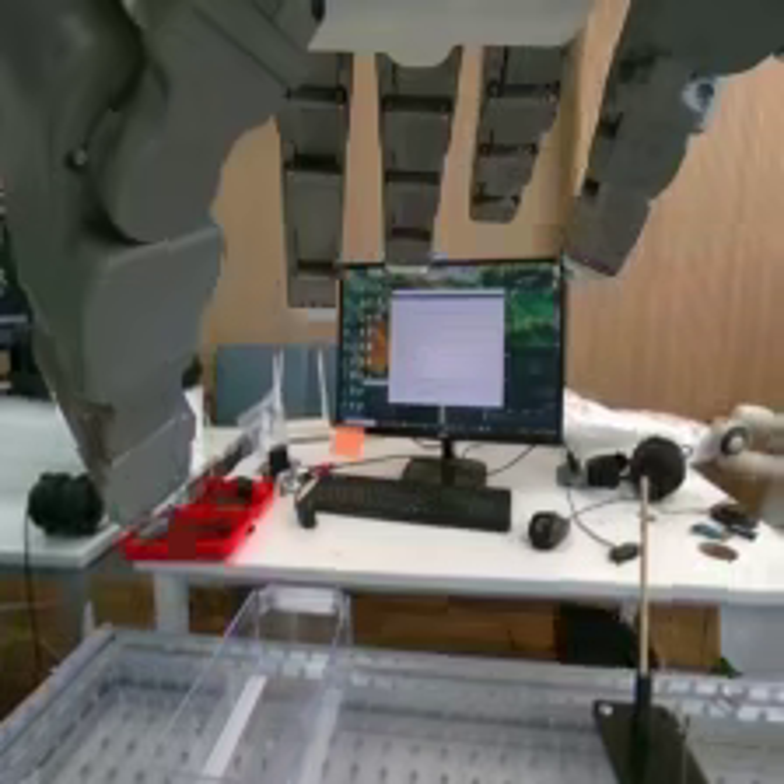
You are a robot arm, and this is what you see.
**What is the distance between the camera and the monitor? Report lengths in centimeters. Answer in JSON.**
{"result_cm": 113.3}

**From the image, estimate how long the monitor really is. Report lengths in centimeters. Answer in JSON.**
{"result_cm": 52.1}

